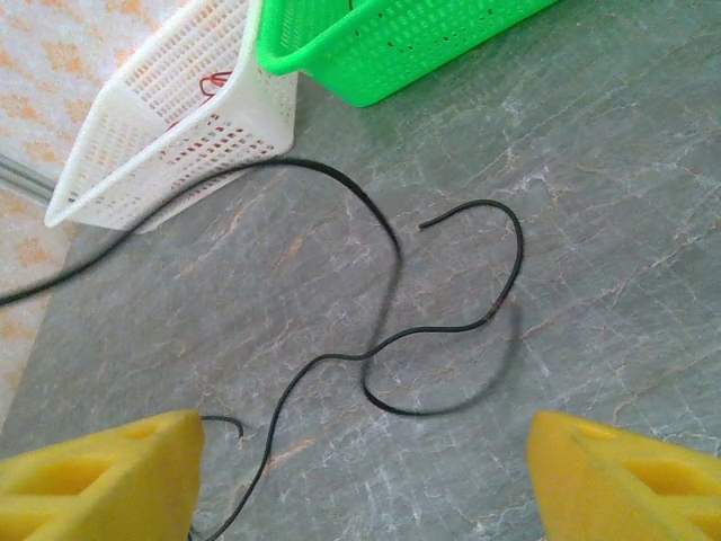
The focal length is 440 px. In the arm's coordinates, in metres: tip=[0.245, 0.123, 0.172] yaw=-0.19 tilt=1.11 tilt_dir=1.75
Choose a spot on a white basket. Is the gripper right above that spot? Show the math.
White basket: at (128, 162)
Spot straight below the gripper: (567, 482)
Gap right in the image ≈ -0.309 m
Gap up in the image ≈ 0.285 m
Image right, in the arm's axes = (cos(yaw), sin(yaw)) = (cos(-0.19), sin(-0.19)) = (0.982, -0.189)
Image up, in the arm's axes = (-sin(yaw), cos(yaw)) = (0.189, 0.982)
Move = gap right × image right + gap up × image up = -0.309 × (0.982, -0.189) + 0.285 × (0.189, 0.982) = (-0.250, 0.338) m
New position = tip + move = (0.245, 0.123) + (-0.250, 0.338) = (-0.005, 0.461) m
Distance to move = √((-0.250)² + 0.338²) = 0.420 m
Lined up (within 0.02 m)? 0.420 ≥ 0.02, so no
